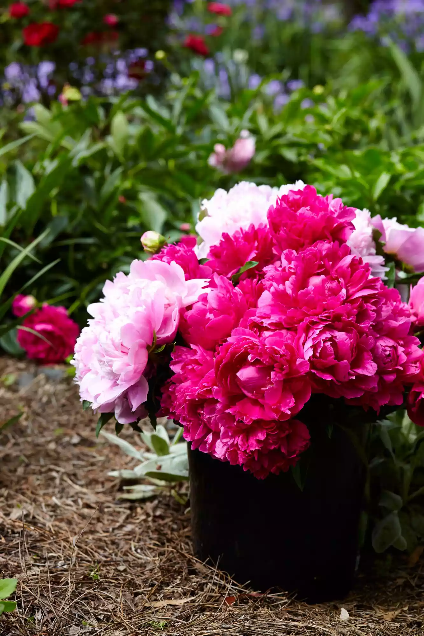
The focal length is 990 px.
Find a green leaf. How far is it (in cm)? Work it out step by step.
Location: (407, 73)
Edge pixels: (391, 40), (419, 103)
Size in pixels = sqrt((419 - 391)^2 + (103 - 40)^2) = 69 px
Physical size ≈ 19.8 cm
Distance from the camera = focal length * physical size / size in pixels = 990 * 19.8 / 69 = 284.1 cm
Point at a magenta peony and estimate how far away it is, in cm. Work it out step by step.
Location: (309, 219)
Edge pixels: (268, 220), (354, 217)
Size in pixels = sqrt((354 - 268)^2 + (220 - 217)^2) = 86 px
Physical size ≈ 11.6 cm
Distance from the camera = focal length * physical size / size in pixels = 990 * 11.6 / 86 = 133.5 cm
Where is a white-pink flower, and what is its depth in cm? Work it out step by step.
Location: (130, 335)
Edge pixels: (93, 407), (165, 262)
Size in pixels = sqrt((165 - 93)^2 + (407 - 262)^2) = 162 px
Physical size ≈ 21.4 cm
Distance from the camera = focal length * physical size / size in pixels = 990 * 21.4 / 162 = 130.8 cm
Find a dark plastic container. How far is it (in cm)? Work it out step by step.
Location: (282, 519)
Edge pixels: (192, 518), (357, 521)
Size in pixels = sqrt((357 - 192)^2 + (521 - 518)^2) = 165 px
Physical size ≈ 23.1 cm
Distance from the camera = focal length * physical size / size in pixels = 990 * 23.1 / 165 = 138.6 cm
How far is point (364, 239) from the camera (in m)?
1.403
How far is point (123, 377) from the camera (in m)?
1.278
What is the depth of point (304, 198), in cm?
135.0
